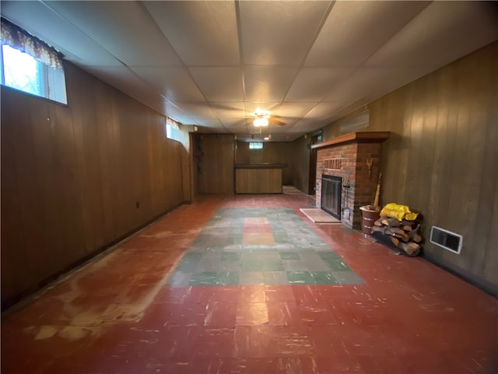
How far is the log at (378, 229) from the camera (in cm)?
282.9
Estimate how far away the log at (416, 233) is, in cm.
249.2
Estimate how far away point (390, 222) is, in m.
2.67
